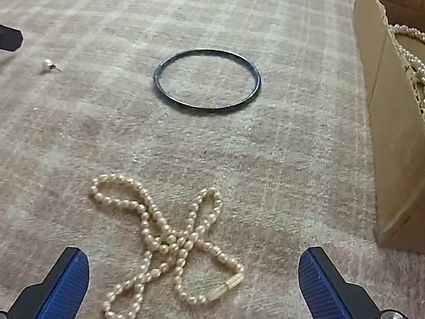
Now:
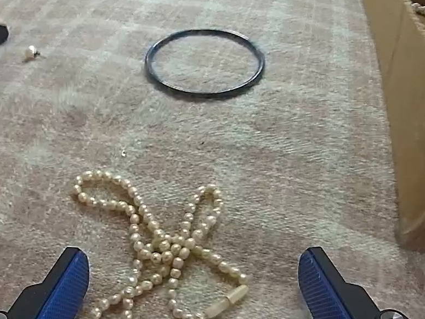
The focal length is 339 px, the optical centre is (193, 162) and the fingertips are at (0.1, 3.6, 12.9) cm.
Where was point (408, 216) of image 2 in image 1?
[385, 217]
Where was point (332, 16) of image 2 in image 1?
[324, 39]
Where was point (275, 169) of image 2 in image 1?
[268, 176]
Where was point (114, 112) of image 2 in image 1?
[126, 123]
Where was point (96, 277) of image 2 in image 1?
[110, 266]
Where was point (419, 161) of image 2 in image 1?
[393, 169]
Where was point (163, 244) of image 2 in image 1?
[171, 237]
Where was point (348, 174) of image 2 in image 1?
[332, 181]
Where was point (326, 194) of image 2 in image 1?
[312, 197]
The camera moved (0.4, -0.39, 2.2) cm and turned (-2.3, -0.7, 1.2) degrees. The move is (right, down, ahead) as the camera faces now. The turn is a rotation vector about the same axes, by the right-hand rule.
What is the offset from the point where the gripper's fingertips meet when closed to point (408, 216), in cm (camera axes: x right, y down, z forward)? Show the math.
Match in image 1: (385, 217)
Lens distortion: too large to triangulate
Estimated depth ≈ 12.1 cm
Right of the camera ≈ 9.1 cm
Down from the camera ≈ 2.3 cm
From the fingertips = (right, down, depth) - fingertips = (9.1, 2.3, 12.1) - (0.1, 3.6, 12.9) = (9.0, -1.3, -0.8) cm
Between the fingers? no
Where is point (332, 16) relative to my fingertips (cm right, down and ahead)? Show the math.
Match in image 1: (324, 39)
Lens distortion: too large to triangulate
Estimated depth ≈ 23.0 cm
Right of the camera ≈ 10.7 cm
Down from the camera ≈ -11.3 cm
From the fingertips = (right, down, depth) - fingertips = (10.7, -11.3, 23.0) - (0.1, 3.6, 12.9) = (10.6, -14.9, 10.1) cm
Between the fingers? no
